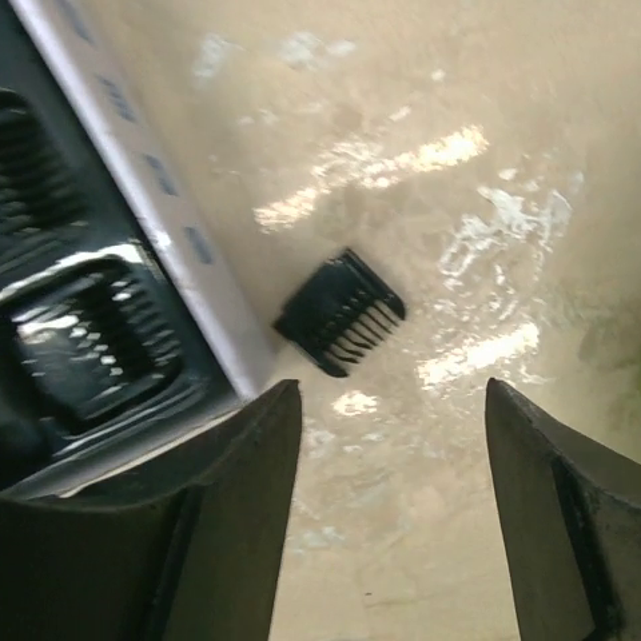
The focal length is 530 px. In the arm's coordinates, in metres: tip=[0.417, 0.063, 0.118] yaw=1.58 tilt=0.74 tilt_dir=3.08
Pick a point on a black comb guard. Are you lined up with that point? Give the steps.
Black comb guard: pixel (343, 310)
Spot straight below the gripper: (381, 338)
Gap right in the picture ≈ -0.017 m
Gap up in the picture ≈ 0.014 m
Picture right, in the arm's axes = (cos(yaw), sin(yaw)) = (cos(1.58), sin(1.58)) = (-0.009, 1.000)
Picture up, in the arm's axes = (-sin(yaw), cos(yaw)) = (-1.000, -0.009)
Move = gap right * picture right + gap up * picture up = -0.017 * (-0.009, 1.000) + 0.014 * (-1.000, -0.009) = (-0.014, -0.017) m
New position = tip + move = (0.417, 0.063) + (-0.014, -0.017) = (0.403, 0.046) m
Distance to move = sqrt((-0.014)^2 + (-0.017)^2) = 0.022 m
Lined up (within 0.02 m)? 0.022 >= 0.02, so no
